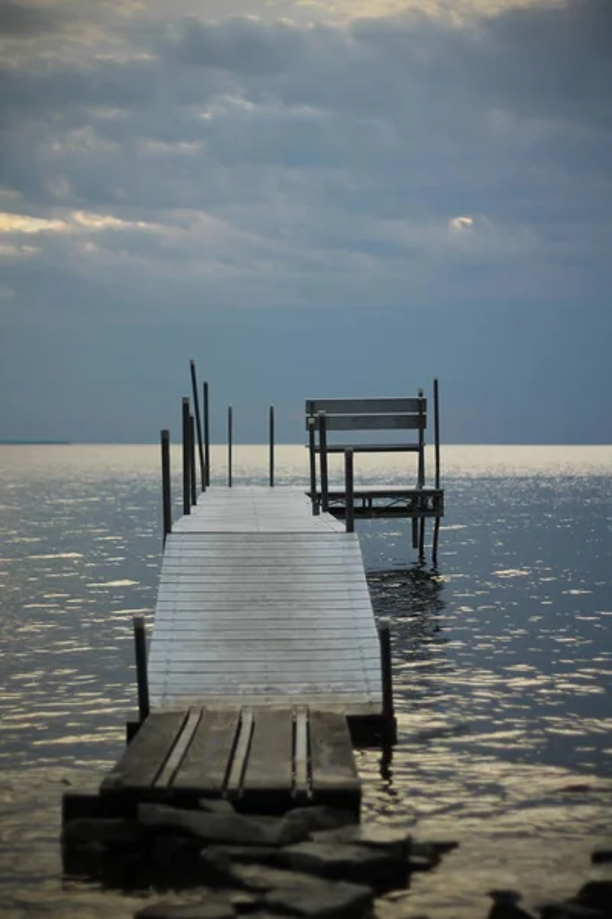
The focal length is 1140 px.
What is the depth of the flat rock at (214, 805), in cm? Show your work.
Edges: (198, 805), (233, 806)
Real size: about 30.4 cm
Size in pixels = sqrt((233 - 198)^2 + (806 - 805)^2) = 35 px
Distance = focal length * real size / size in pixels = 1140 * 30.4 / 35 = 990.2 cm
